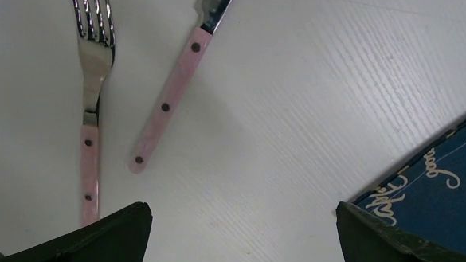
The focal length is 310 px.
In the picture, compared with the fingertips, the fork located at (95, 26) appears higher.
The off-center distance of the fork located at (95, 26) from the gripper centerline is 3.8 inches left.
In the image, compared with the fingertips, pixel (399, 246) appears lower.
